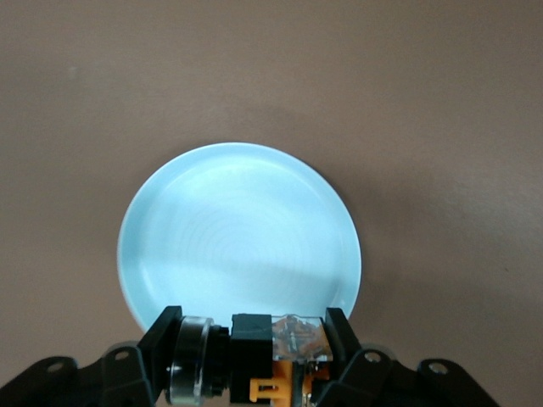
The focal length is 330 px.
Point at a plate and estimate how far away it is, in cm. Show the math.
Position in the image: (237, 229)
Opposite edges: (118, 243), (352, 223)
Size in the image = √((352 - 118)² + (243 - 223)²) = 235 px
Physical size ≈ 17.7 cm
Distance = focal length × physical size / size in the image = 330 × 17.7 / 235 = 24.9 cm
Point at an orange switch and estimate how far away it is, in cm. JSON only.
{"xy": [280, 351], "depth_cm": 12.7}
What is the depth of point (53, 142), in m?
0.261
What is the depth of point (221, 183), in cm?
24.4
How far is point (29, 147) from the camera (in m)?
0.263
